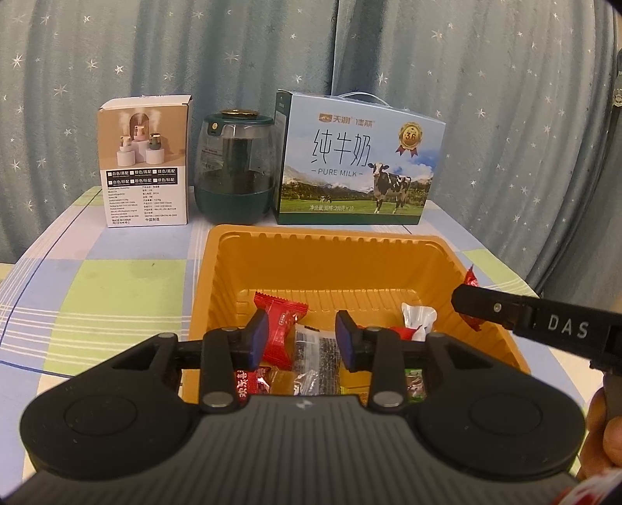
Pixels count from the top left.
1. Of the two, the spot at [412, 260] and the spot at [240, 25], which is closest to the camera?
A) the spot at [240, 25]
B) the spot at [412, 260]
B) the spot at [412, 260]
2. distance camera the spot at [177, 140]
A) 642 mm
B) 351 mm
B) 351 mm
3. Let me know how far beyond the spot at [152, 18] the spot at [376, 13] sits along the viewing direction.
A) 141 mm
B) 16 mm
C) 69 mm
D) 33 mm
C) 69 mm
4. how far away is the spot at [340, 182] from the camera in this shot
A) 631 mm
B) 444 mm
C) 313 mm
B) 444 mm
5. Say whether the spot at [477, 204] is located less than 1600 mm from the camera that shot this.
A) No
B) Yes
B) Yes
6. Distance between the spot at [477, 204] and the spot at [240, 25] please
A) 2440 mm
B) 1236 mm
C) 880 mm
D) 1737 mm
C) 880 mm
7. Tell me how far it is between the spot at [376, 13] and the spot at [412, 260].
A) 529 mm
B) 764 mm
C) 366 mm
D) 1104 mm
A) 529 mm
